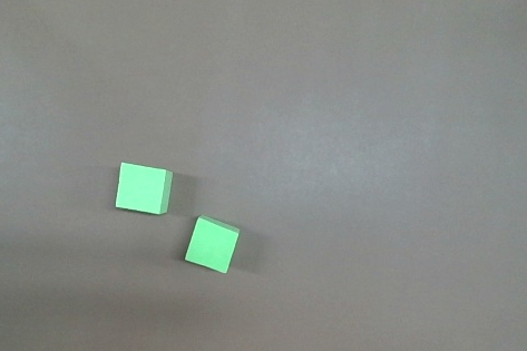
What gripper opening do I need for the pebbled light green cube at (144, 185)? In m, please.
0.068m
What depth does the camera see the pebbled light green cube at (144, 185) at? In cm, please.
57.5cm
